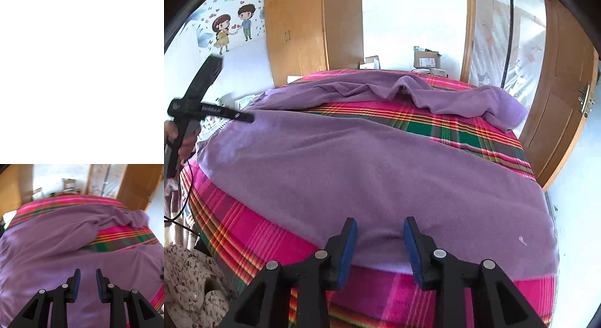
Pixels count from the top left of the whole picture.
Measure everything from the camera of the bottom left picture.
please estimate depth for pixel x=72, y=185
It's roughly 0.974 m from the lens.
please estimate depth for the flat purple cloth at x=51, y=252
It's roughly 0.167 m from the lens.
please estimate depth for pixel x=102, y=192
It's roughly 1.486 m from the lens.
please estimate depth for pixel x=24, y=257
It's roughly 0.153 m from the lens.
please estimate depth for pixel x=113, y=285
It's roughly 0.070 m from the lens.
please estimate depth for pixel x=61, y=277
It's roughly 0.147 m from the lens.
